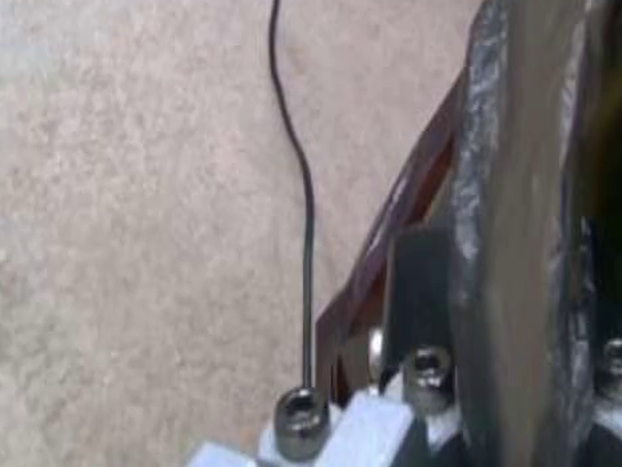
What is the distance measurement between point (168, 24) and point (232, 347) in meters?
0.31

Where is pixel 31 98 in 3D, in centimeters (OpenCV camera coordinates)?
(-25.2, -9.5, 65.6)

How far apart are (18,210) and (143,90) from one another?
0.13 metres

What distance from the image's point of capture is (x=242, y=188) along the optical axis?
561mm

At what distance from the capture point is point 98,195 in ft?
1.90

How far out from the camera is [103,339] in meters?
0.51

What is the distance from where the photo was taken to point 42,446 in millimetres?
472

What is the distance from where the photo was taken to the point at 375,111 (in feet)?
1.91

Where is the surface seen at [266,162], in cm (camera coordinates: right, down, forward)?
(-3.5, -4.6, 57.1)

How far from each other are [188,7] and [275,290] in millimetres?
297

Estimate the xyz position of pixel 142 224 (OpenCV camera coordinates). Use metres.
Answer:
(-0.131, -0.006, 0.557)

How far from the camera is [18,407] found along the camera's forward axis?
491mm

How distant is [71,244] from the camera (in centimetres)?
55.7

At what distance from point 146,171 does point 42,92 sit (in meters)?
0.14

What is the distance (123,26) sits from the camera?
695 mm

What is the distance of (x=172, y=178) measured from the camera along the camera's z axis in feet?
1.90
